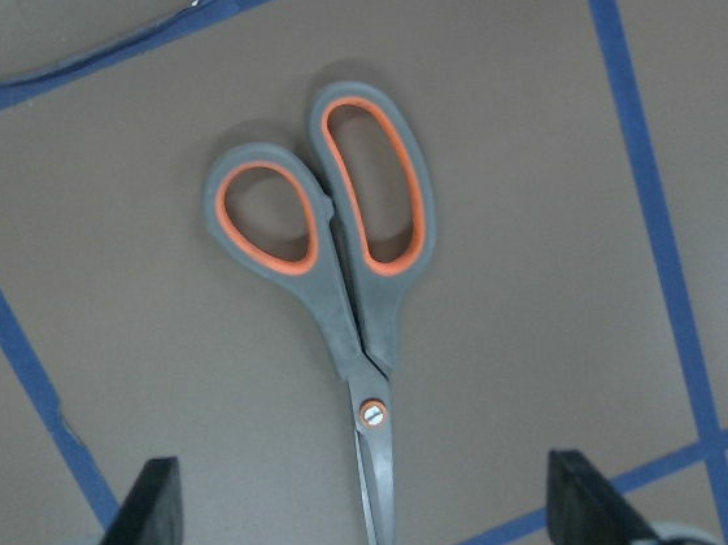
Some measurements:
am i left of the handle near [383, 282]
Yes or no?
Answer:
Yes.
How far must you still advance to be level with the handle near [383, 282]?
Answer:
61 mm.
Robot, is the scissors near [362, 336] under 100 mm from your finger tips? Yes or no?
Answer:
Yes.
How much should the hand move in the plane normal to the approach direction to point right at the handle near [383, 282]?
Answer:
Right by 12 mm and up by 40 mm.
